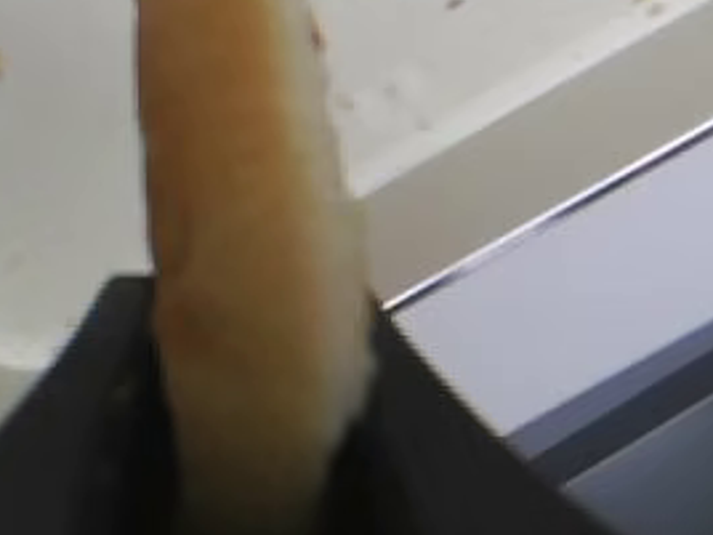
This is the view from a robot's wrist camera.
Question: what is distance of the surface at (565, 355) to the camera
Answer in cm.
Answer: 29.0 cm

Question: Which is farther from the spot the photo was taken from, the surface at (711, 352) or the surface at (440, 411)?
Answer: The surface at (711, 352)

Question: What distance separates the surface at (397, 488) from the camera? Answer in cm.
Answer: 8.4 cm

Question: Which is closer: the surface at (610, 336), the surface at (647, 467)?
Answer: The surface at (610, 336)

